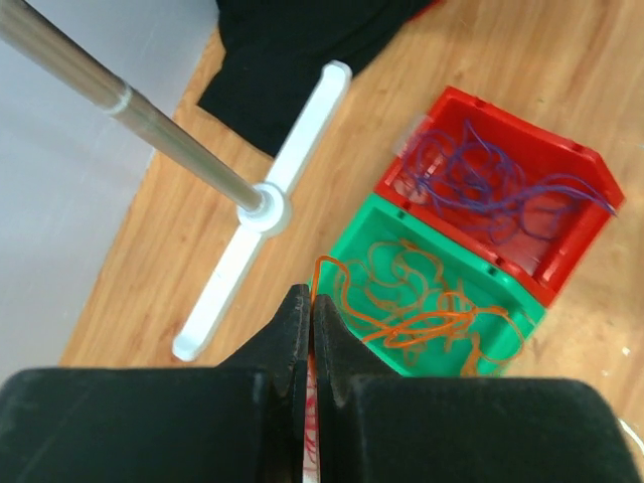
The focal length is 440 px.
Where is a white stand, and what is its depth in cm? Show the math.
Location: (264, 223)
Edge pixels: (177, 357), (350, 71)
Size in pixels = √((350 - 177)² + (357 - 71)²) = 334 px
True size ≈ 37.1 cm
Depth = focal length × true size / size in pixels = 440 × 37.1 / 334 = 48.9 cm
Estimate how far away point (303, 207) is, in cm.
49.5
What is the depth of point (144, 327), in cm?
52.3
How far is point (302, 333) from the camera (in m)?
0.103
